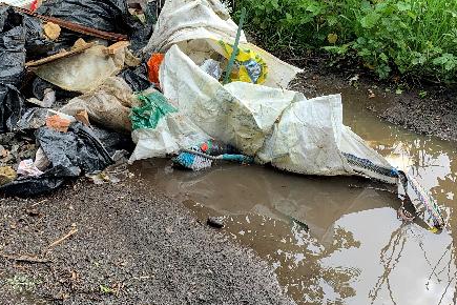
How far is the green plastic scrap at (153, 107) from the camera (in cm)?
405.9
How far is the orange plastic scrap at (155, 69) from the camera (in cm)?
450.4
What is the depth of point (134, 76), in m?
4.496
